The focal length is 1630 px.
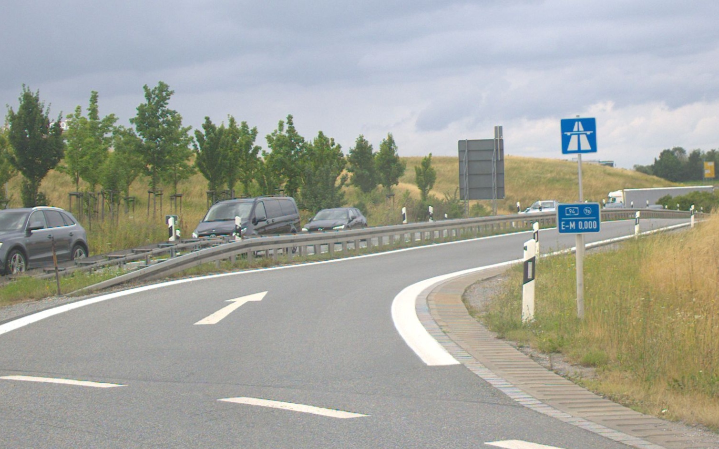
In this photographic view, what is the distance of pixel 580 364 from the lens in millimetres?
14333

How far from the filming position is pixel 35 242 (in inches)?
1398

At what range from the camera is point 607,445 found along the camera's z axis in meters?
9.52

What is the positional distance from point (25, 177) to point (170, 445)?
68.7 m

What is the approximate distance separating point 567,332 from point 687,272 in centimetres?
1084

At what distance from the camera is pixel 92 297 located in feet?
86.1

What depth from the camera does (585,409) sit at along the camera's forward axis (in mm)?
11295

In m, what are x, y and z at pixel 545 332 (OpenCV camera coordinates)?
(1.93, 1.12, 17.00)

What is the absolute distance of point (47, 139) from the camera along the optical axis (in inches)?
2538

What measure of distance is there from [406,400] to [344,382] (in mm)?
1350

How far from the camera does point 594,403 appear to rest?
11.6 metres

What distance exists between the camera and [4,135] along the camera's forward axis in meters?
69.9

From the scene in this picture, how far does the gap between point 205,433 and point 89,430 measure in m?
0.84

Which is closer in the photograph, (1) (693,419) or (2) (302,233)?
(1) (693,419)

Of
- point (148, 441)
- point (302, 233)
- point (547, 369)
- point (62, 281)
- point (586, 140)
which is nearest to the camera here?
point (148, 441)

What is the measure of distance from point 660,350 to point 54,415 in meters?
5.87

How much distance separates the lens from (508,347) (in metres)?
16.0

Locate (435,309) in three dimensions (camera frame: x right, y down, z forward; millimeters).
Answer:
(1000, 1121, 21638)

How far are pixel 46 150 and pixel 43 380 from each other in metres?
51.9

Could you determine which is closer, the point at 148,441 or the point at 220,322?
the point at 148,441

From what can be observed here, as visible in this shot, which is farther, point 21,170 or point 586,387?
point 21,170

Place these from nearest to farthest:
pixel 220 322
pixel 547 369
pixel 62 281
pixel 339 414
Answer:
pixel 339 414 → pixel 547 369 → pixel 220 322 → pixel 62 281

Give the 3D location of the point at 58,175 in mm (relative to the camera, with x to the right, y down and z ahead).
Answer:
(-12041, -1945, 65600)
